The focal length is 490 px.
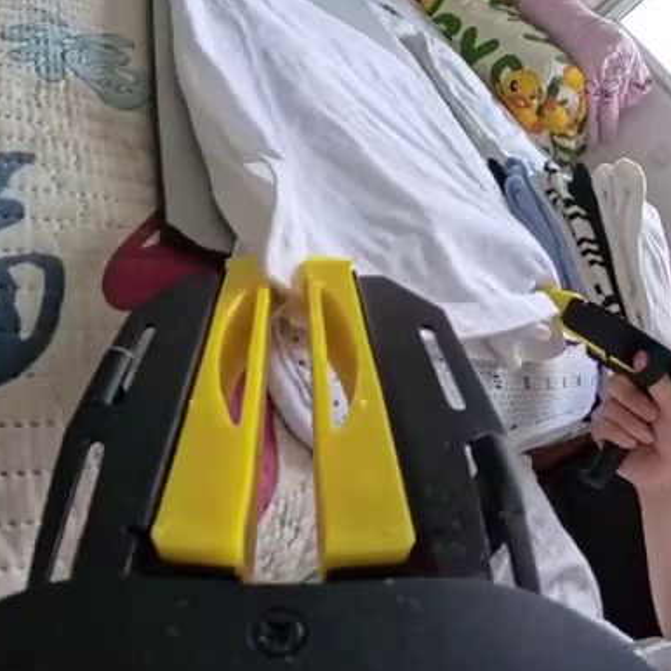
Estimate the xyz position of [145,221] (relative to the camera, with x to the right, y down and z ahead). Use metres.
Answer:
(-0.085, -0.050, 0.203)

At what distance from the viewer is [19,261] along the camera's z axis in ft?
0.521

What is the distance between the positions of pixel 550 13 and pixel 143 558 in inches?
88.94

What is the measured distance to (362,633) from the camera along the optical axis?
2.07 inches

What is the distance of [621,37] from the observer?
1.480 m

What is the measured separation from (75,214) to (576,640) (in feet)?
0.690

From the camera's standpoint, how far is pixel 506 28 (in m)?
1.581

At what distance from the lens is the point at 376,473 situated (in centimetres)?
7.5

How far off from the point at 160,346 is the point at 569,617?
0.264 ft

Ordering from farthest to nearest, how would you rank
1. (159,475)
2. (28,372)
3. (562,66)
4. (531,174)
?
(562,66), (531,174), (28,372), (159,475)

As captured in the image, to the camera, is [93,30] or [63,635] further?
[93,30]

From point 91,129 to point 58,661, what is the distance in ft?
0.788

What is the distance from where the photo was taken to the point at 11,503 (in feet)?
0.440

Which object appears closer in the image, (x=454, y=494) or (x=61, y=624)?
(x=61, y=624)

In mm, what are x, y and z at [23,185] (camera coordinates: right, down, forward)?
(-133, -60, 173)

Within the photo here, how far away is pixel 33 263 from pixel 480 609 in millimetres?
181

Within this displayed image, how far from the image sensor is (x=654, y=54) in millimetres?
2014

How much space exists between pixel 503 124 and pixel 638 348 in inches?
31.77

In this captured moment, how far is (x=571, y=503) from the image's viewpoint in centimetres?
147.9

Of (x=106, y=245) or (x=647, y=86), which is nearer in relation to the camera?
(x=106, y=245)

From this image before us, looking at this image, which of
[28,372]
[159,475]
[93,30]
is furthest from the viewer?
[93,30]

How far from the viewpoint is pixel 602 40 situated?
151.0 cm

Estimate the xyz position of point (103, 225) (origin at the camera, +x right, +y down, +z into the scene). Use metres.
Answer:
(-0.099, -0.045, 0.189)
